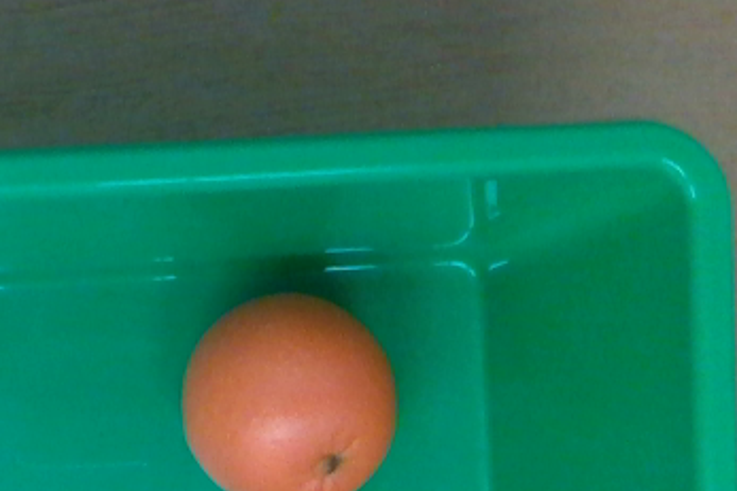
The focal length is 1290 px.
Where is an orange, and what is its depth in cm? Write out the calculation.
Location: (289, 402)
Opposite edges: (183, 403), (396, 403)
Span in pixels = 396 - 183 = 213 px
Actual span ~ 6.8 cm
Depth = focal length * actual span / span in pixels = 1290 * 6.8 / 213 = 41.2 cm
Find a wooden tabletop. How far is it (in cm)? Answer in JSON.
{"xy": [158, 13], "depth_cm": 45.4}
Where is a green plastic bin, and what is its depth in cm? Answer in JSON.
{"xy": [614, 428], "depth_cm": 39.3}
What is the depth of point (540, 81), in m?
0.469
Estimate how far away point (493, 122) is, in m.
0.471
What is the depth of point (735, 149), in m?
0.479
